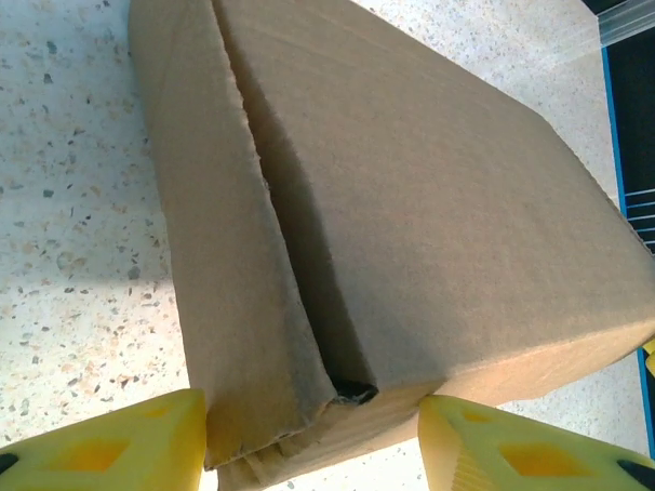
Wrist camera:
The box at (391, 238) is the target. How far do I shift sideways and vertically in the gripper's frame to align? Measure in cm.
1.7 right and 3.3 up
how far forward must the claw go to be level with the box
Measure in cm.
2.2
